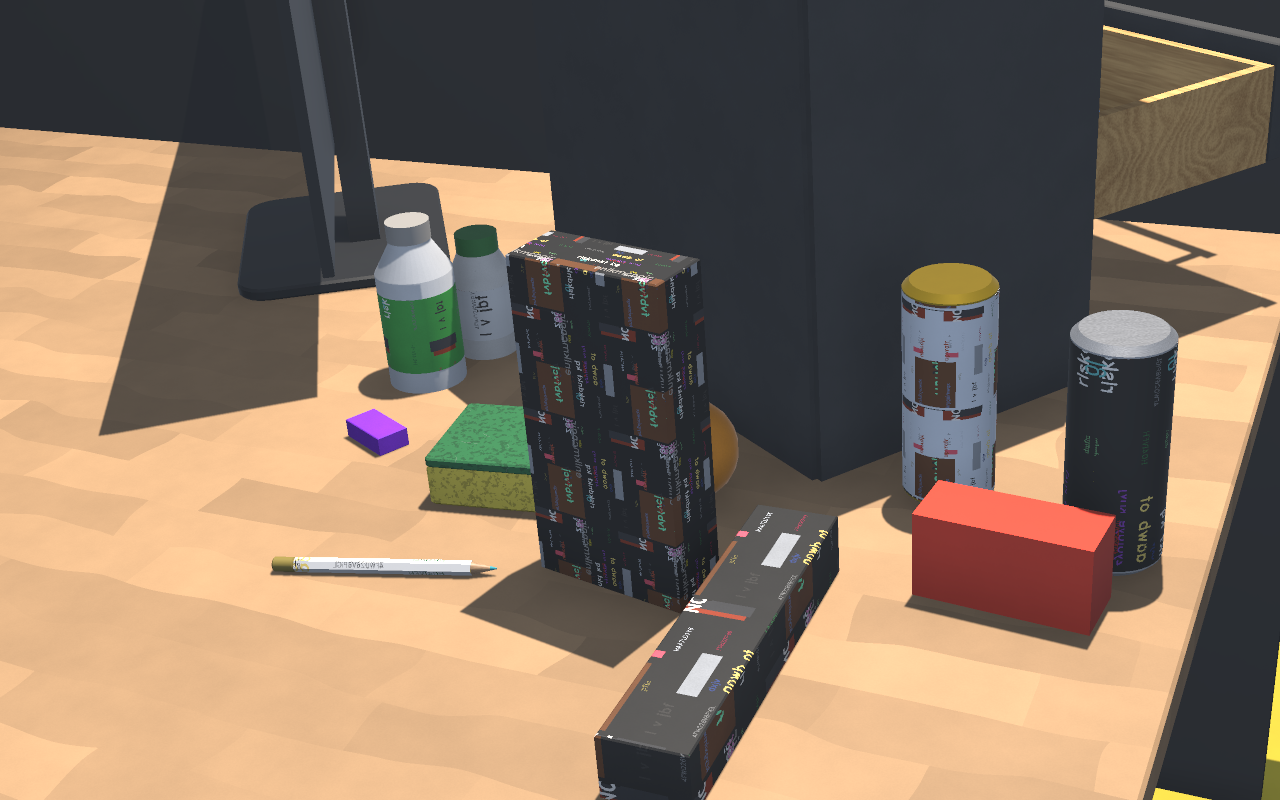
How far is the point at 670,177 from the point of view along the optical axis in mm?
1046

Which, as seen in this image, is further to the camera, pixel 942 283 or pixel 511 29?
pixel 511 29

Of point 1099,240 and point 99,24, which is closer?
point 1099,240

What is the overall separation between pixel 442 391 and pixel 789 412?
0.884ft

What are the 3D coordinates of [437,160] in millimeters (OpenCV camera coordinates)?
(-201, -238, 1670)

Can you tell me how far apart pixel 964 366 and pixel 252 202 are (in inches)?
32.86

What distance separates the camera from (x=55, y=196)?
1.599m

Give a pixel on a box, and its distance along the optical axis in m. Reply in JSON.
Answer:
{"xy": [616, 414], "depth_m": 0.856}

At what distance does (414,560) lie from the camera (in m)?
0.942

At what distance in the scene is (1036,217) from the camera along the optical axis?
3.349 ft

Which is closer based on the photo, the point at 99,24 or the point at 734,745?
the point at 734,745

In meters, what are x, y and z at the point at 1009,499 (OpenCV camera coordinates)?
(0.192, 0.052, 0.873)

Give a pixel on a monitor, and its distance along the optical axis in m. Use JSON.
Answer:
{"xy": [322, 125], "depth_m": 1.242}

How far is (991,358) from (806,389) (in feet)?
0.368

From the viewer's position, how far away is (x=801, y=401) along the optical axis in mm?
990

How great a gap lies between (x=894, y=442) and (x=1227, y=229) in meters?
0.498

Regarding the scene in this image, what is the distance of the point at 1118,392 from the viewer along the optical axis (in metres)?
0.839

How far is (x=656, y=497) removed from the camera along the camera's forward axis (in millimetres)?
863

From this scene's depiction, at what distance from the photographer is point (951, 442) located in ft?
3.083
